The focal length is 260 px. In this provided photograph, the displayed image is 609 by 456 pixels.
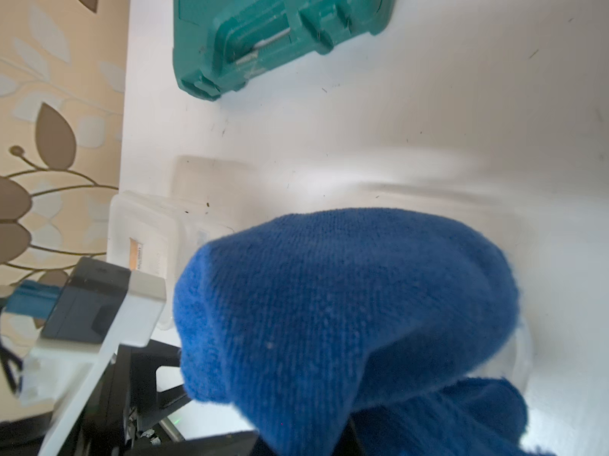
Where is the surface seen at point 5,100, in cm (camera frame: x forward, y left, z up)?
(42.4, 50.8, 20.1)

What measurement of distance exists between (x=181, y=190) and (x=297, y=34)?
256 millimetres

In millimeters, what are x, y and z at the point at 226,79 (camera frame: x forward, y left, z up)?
(266, 82, 147)

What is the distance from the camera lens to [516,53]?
0.166 metres

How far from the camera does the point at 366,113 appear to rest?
219mm

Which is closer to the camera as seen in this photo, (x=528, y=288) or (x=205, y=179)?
(x=528, y=288)

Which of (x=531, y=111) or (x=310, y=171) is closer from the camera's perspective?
(x=531, y=111)

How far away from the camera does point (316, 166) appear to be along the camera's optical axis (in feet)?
0.807

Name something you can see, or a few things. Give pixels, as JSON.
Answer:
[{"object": "cloth", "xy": [345, 308]}, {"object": "teal tool case", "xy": [278, 39]}]

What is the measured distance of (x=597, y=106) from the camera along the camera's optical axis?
0.482ft

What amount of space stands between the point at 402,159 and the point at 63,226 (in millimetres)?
652

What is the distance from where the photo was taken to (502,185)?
0.561ft

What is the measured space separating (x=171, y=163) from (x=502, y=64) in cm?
39.9

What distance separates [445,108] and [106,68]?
2.146ft

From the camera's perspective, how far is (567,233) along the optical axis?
6.09 inches

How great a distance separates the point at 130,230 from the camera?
303 millimetres

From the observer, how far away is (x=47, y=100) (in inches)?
18.24

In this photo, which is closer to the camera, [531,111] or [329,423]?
[329,423]
